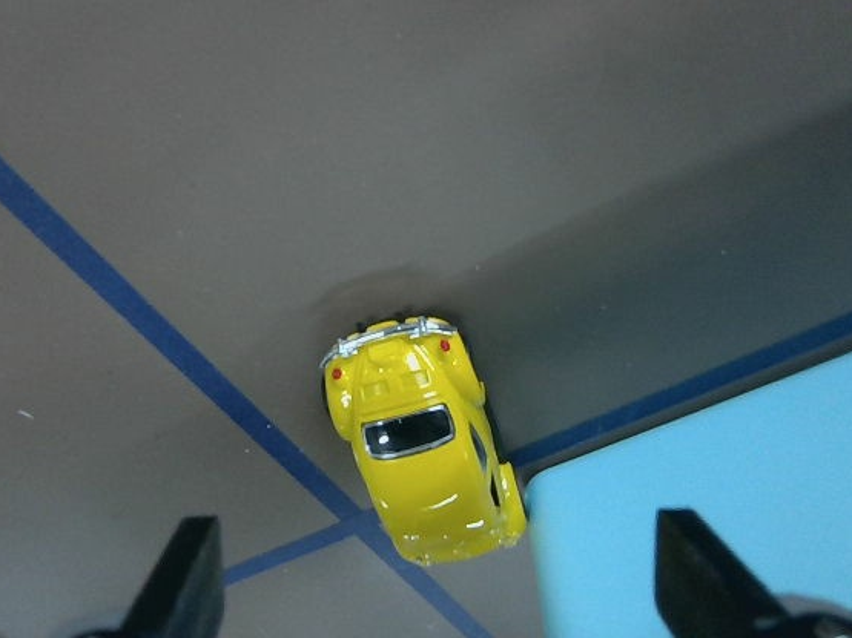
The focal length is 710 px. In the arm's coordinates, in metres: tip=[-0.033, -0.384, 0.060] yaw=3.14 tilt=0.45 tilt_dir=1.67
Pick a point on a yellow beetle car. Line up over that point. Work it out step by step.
Yellow beetle car: pixel (406, 396)
Where the gripper would land: (412, 382)
Offset right in the picture ~ -0.002 m
Offset up in the picture ~ -0.004 m
Picture right, in the arm's axes = (cos(yaw), sin(yaw)) = (cos(3.14), sin(3.14)) = (-1.000, 0.002)
Picture up, in the arm's axes = (-sin(yaw), cos(yaw)) = (-0.002, -1.000)
Move = offset right * picture right + offset up * picture up = -0.002 * (-1.000, 0.002) + (-0.004) * (-0.002, -1.000) = (0.002, 0.004) m
New position = tip + move = (-0.033, -0.384) + (0.002, 0.004) = (-0.031, -0.380) m
Distance to move = sqrt(0.002**2 + 0.004**2) = 0.004 m
Lined up already (within 0.02 m)? 0.004 < 0.02, so yes
